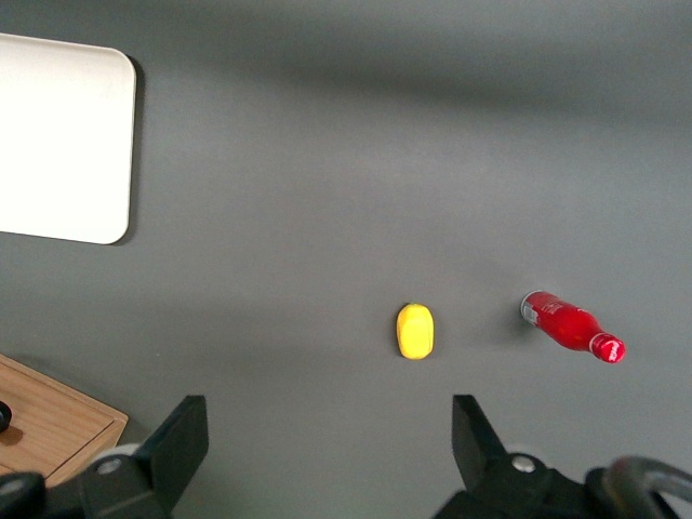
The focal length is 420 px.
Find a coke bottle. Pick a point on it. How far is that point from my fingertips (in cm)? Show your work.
Where the fingertips would meet: at (325, 402), depth ≈ 15.5 cm
Coke bottle: at (572, 325), depth ≈ 48.4 cm
Ahead = object depth − fingertip depth = 48.4 − 15.5 = 32.9 cm
Right of the fingertips ≈ 26.8 cm
Down from the fingertips ≈ 2.4 cm
Total distance = √(ahead² + right² + down²) = √(32.9² + 26.8² + 2.4²) = 42.5 cm
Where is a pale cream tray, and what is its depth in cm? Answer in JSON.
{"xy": [60, 138], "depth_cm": 57.6}
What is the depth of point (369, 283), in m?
0.606
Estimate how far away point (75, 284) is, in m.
0.604
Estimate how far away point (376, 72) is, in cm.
56.6
